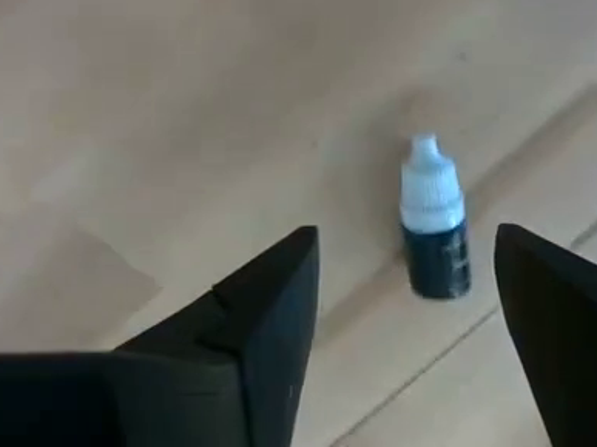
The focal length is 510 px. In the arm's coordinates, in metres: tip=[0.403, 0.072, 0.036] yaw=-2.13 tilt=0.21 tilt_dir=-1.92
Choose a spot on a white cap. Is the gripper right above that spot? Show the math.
White cap: pixel (432, 208)
Where the gripper would land: (377, 185)
Offset right in the image ≈ 0.012 m
Offset up in the image ≈ -0.002 m
Image right, in the arm's axes = (cos(yaw), sin(yaw)) = (cos(-2.13), sin(-2.13)) = (-0.531, -0.848)
Image up, in the arm's axes = (-sin(yaw), cos(yaw)) = (0.848, -0.531)
Move = offset right × image right + offset up × image up = 0.012 × (-0.531, -0.848) + (-0.002) × (0.848, -0.531) = (-0.008, -0.009) m
Goal = tip + move = (0.403, 0.072) + (-0.008, -0.009) = (0.395, 0.063) m
Distance to move = √((-0.008)² + (-0.009)²) = 0.012 m
Lined up (within 0.02 m)? 0.012 < 0.02, so yes
